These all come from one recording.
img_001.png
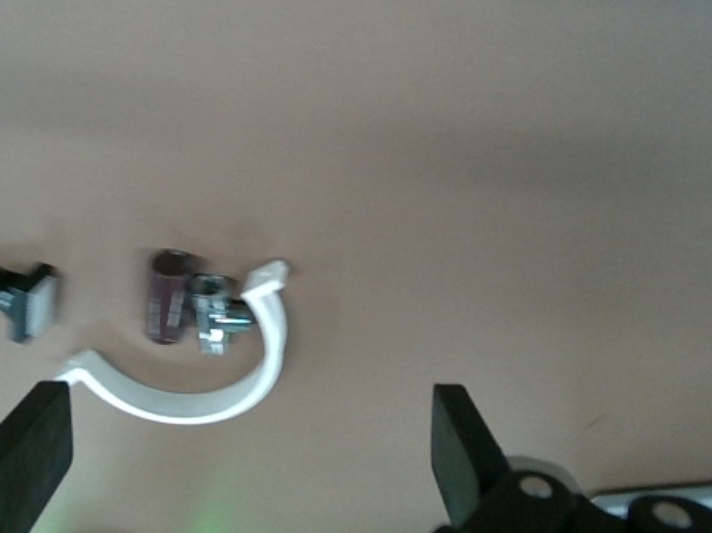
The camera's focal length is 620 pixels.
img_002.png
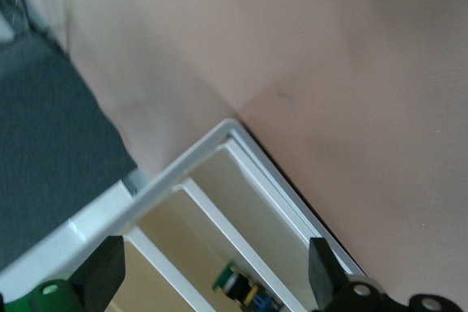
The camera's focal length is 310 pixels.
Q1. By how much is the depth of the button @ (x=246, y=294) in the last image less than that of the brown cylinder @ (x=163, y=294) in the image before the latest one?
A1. 5.4 cm.

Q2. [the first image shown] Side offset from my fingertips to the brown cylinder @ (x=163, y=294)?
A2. 7.3 cm to the left.

